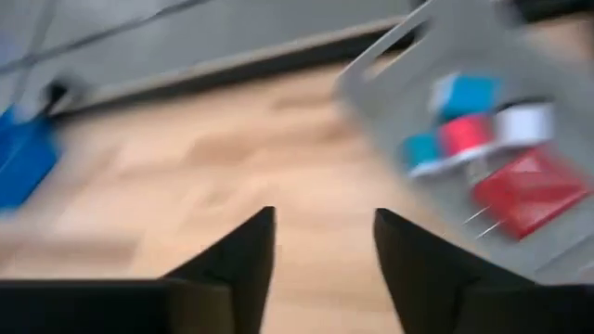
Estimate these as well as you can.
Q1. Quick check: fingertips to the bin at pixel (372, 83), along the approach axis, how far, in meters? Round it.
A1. 0.18

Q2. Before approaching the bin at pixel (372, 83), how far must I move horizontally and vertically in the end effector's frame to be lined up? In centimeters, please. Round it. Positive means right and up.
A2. (+6, +3)

